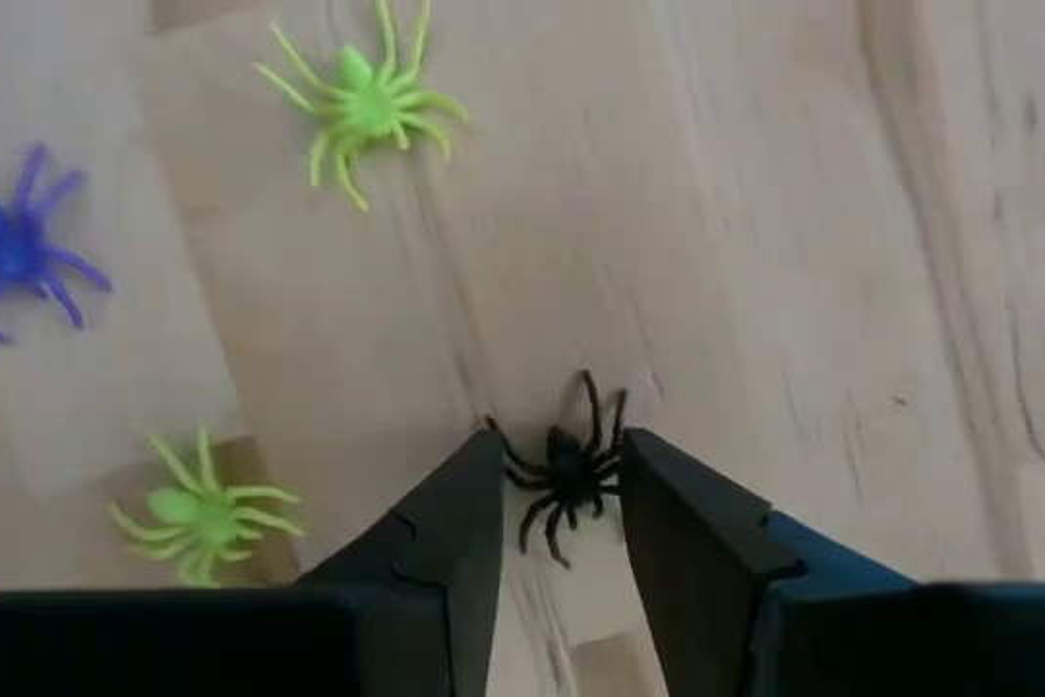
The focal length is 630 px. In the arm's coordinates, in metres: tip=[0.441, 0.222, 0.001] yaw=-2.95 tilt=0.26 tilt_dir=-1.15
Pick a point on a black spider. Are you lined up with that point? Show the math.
Black spider: pixel (562, 471)
Where the gripper would land: (573, 449)
Offset right in the image: about -0.002 m
Offset up in the image: about -0.005 m
Image right, in the arm's axes = (cos(yaw), sin(yaw)) = (cos(-2.95), sin(-2.95)) = (-0.982, -0.190)
Image up, in the arm's axes = (-sin(yaw), cos(yaw)) = (0.190, -0.982)
Move = offset right * image right + offset up * image up = -0.002 * (-0.982, -0.190) + (-0.005) * (0.190, -0.982) = (0.001, 0.005) m
Target = tip + move = (0.441, 0.222) + (0.001, 0.005) = (0.442, 0.227) m
Length of the move = sqrt(0.001^2 + 0.005^2) = 0.005 m
Lined up (within 0.02 m)? 0.005 < 0.02, so yes
